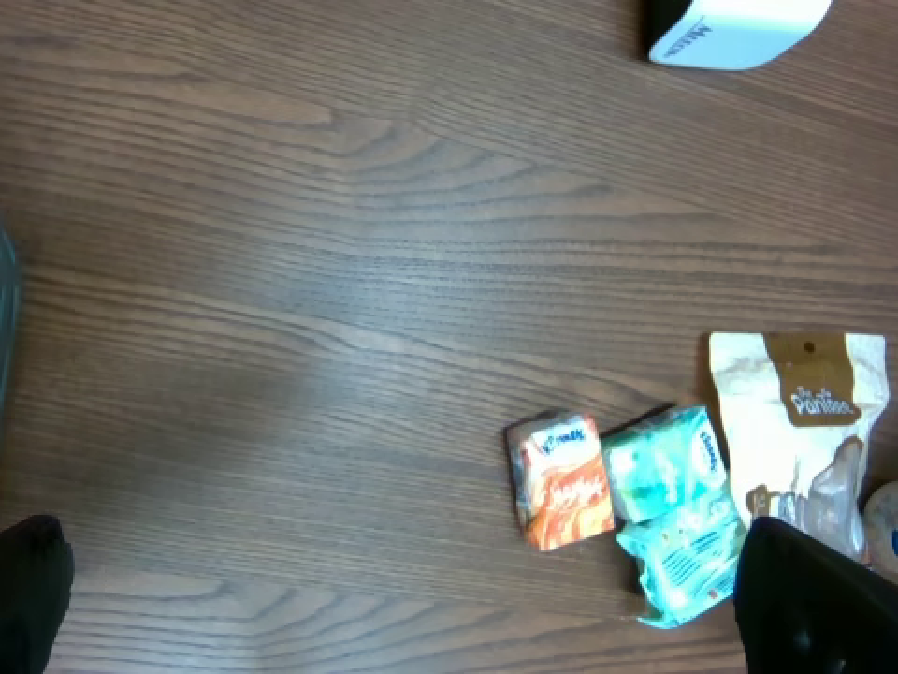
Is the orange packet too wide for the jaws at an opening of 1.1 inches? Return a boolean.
true
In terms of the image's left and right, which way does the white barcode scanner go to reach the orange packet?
left
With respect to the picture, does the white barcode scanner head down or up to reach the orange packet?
down
